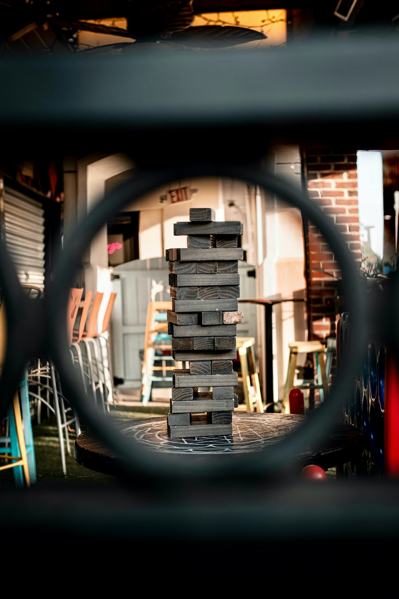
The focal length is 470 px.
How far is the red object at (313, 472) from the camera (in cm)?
99.2
